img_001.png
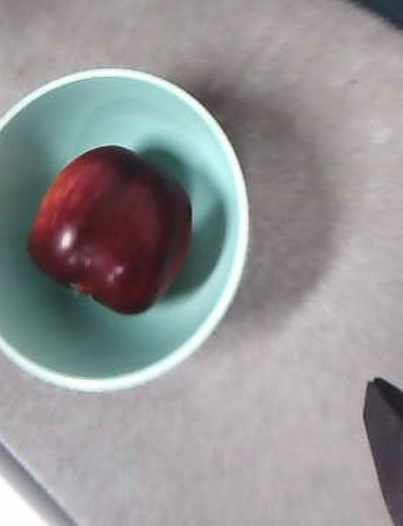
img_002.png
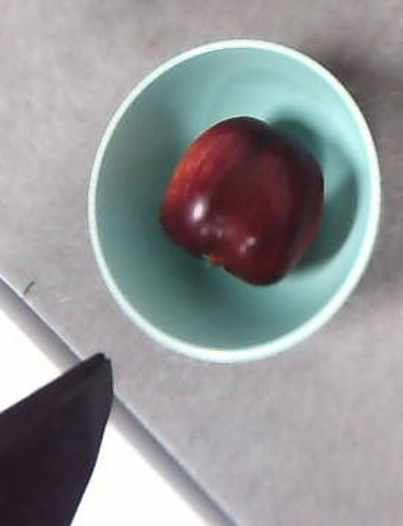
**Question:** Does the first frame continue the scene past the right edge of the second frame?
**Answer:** yes

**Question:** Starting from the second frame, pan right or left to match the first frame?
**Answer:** right

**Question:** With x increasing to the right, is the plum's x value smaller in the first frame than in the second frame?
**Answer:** yes

